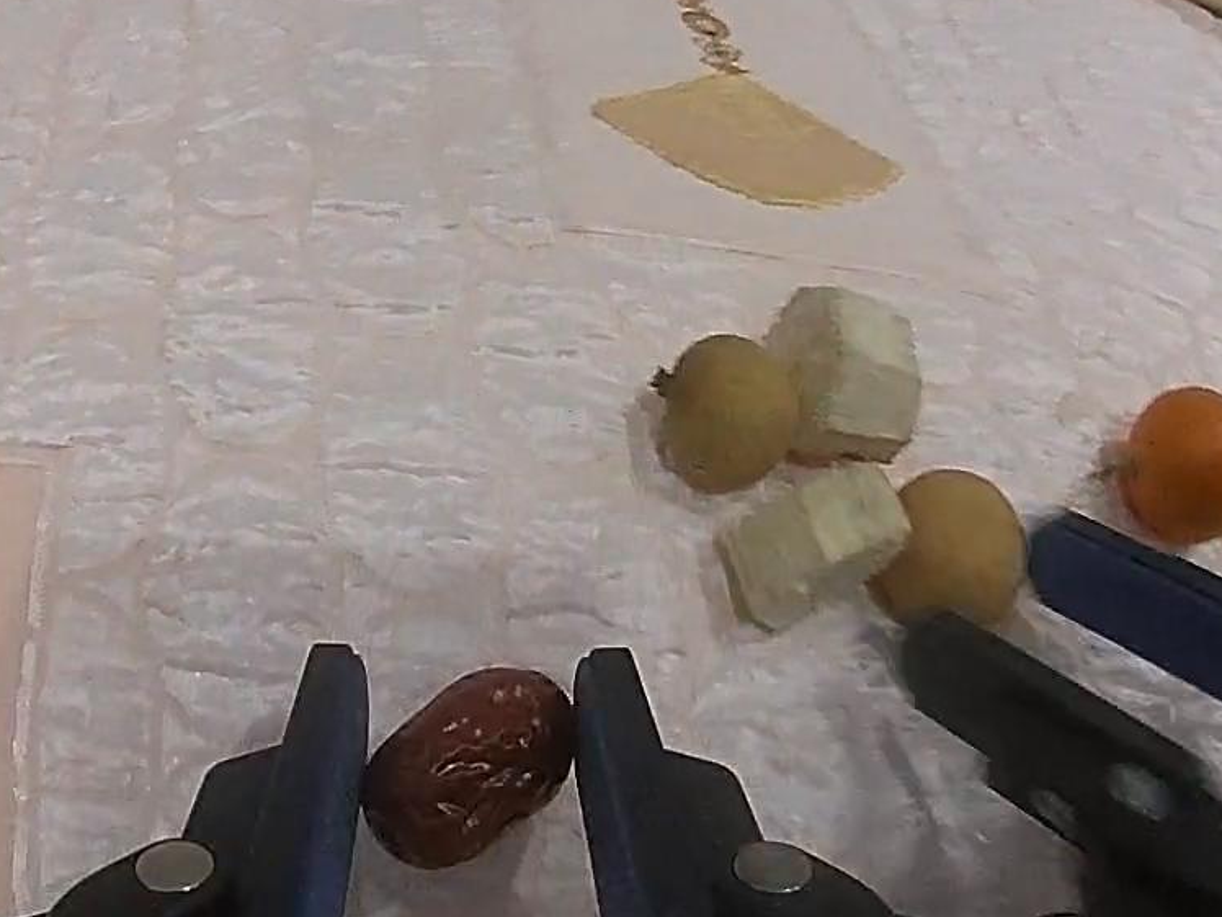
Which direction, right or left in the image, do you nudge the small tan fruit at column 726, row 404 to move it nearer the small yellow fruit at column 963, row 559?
Right.
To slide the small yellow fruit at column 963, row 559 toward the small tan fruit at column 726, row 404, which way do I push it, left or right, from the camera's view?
Left.
